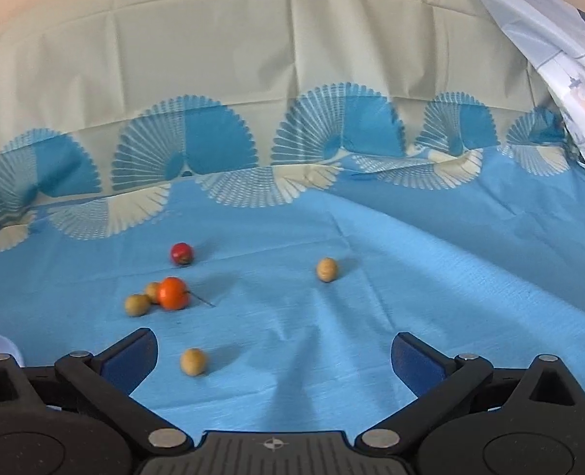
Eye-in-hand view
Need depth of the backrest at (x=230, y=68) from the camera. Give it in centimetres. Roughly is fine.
Roughly 59 cm from the viewpoint.
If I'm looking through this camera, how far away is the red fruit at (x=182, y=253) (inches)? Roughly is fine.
That's 18 in.
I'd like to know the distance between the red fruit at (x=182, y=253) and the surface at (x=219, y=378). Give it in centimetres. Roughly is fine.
About 19 cm, straight-line.
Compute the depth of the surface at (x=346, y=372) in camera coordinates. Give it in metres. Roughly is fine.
Close to 0.31 m.
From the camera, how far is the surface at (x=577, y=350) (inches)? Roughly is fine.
I'd say 11 in.
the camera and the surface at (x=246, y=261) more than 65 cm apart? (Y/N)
N
